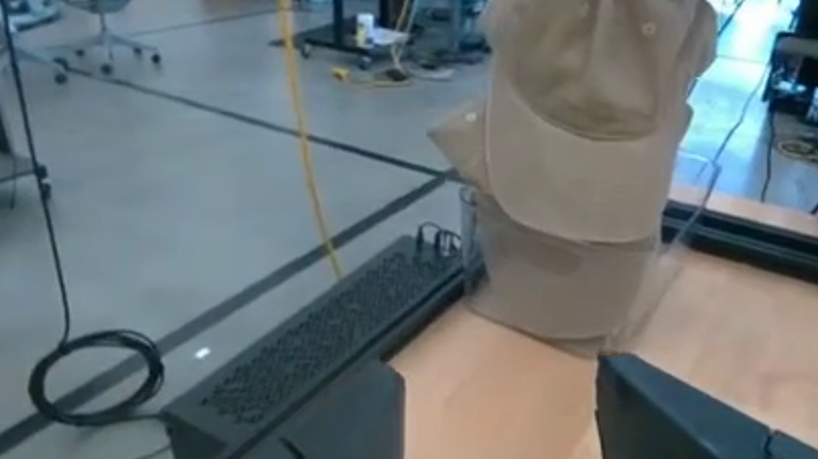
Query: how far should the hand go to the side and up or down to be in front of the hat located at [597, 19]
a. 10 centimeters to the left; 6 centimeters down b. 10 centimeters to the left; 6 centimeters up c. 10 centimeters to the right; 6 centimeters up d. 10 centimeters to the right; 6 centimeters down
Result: c.
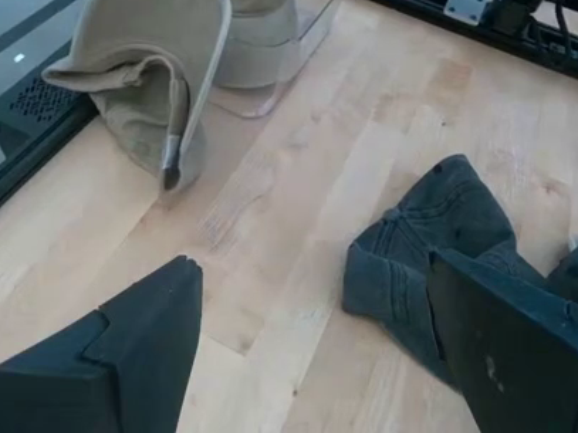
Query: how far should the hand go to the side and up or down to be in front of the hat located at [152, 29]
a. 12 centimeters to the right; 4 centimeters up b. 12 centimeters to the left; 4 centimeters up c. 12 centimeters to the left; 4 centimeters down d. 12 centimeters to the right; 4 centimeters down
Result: b.
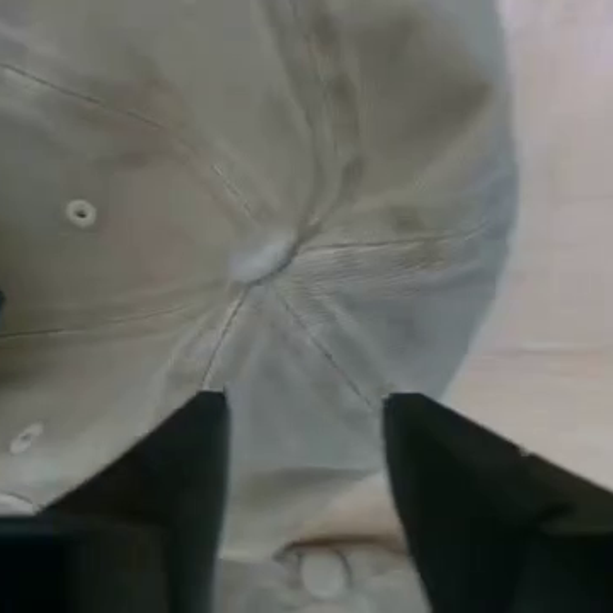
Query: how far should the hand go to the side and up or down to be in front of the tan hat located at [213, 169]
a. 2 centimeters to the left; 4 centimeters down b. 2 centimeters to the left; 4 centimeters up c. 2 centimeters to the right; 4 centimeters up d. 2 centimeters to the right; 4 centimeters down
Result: b.
